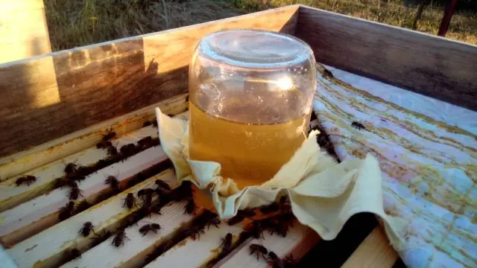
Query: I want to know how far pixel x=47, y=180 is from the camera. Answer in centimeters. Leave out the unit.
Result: 50.7
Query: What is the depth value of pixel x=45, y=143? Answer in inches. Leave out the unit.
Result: 21.4
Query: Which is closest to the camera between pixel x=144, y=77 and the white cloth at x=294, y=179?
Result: white cloth at x=294, y=179
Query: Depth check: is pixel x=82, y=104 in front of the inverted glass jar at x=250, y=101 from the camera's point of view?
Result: no
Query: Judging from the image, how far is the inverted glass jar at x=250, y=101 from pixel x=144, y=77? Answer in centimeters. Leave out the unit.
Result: 16.4
